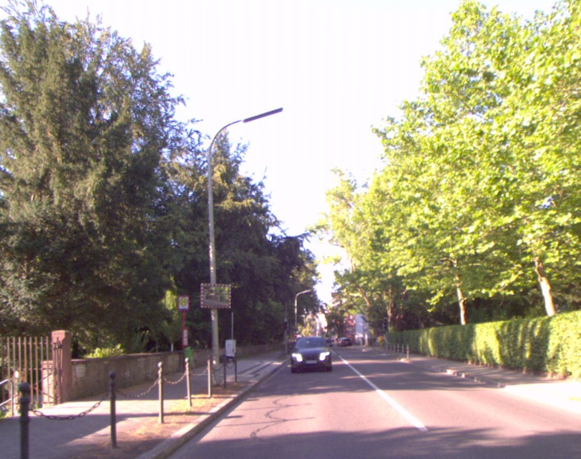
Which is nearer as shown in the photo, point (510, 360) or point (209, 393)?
point (209, 393)

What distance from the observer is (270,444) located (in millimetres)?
7200

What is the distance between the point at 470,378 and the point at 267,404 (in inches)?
333

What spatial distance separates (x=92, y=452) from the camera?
651 cm

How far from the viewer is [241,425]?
29.4ft

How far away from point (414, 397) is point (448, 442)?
206 inches

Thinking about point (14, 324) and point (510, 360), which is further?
point (510, 360)

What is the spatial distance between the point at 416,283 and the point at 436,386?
94.9 feet

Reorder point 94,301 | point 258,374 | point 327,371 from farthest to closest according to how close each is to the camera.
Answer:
point 327,371 → point 258,374 → point 94,301

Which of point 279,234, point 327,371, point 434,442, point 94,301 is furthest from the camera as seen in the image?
point 279,234

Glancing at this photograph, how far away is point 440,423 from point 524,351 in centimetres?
996

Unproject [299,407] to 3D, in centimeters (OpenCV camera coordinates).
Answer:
(20, 419, 1108)

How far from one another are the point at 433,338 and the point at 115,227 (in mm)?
21944

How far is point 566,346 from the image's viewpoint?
13676 millimetres

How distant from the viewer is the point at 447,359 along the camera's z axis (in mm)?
26714

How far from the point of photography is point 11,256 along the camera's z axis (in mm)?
11596

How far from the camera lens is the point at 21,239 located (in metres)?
11.7

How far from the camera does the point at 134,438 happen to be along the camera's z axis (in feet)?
24.4

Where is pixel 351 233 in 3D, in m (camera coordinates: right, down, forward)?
(7.77, 0.71, 62.66)

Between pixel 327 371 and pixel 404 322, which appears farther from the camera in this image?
pixel 404 322

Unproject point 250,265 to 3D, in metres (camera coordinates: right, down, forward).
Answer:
(-2.71, 2.54, 33.72)

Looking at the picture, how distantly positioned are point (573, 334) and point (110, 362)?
12940 mm

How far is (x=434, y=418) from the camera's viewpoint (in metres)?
8.78
